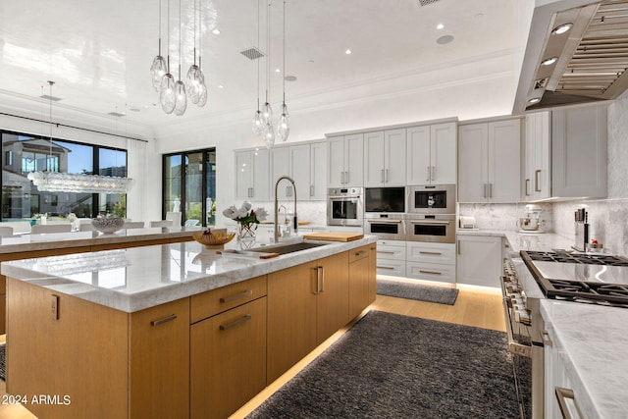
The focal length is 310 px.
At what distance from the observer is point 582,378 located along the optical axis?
21.5 inches

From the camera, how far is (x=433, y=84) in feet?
16.7

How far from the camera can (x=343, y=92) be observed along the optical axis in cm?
586

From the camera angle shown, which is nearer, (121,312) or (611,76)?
(121,312)

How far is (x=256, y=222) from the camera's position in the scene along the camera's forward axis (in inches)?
95.0

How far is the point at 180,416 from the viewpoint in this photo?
1256 mm

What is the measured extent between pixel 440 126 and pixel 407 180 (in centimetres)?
89

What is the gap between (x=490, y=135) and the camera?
172 inches

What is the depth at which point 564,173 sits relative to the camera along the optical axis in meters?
2.37

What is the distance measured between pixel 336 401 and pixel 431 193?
342 centimetres

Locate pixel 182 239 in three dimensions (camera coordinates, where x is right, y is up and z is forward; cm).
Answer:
(-170, -39, 404)

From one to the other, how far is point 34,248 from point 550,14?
3588mm

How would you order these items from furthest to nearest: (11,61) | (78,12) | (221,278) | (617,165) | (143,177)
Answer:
(143,177) > (11,61) > (78,12) > (617,165) > (221,278)

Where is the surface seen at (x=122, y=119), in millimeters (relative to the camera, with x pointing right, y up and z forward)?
(-4791, 2255, 7816)

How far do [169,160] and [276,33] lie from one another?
6.08 metres

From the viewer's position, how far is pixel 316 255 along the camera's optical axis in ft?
7.25

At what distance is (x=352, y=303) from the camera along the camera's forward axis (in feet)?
9.53

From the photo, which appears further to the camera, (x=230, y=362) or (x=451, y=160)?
(x=451, y=160)

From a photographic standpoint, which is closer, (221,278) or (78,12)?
(221,278)

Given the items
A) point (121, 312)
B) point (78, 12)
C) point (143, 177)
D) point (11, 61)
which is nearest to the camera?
point (121, 312)

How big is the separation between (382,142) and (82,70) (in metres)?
4.96

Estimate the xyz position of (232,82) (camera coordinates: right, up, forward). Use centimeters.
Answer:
(-147, 227, 561)

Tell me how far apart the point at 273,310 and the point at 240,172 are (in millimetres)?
5360
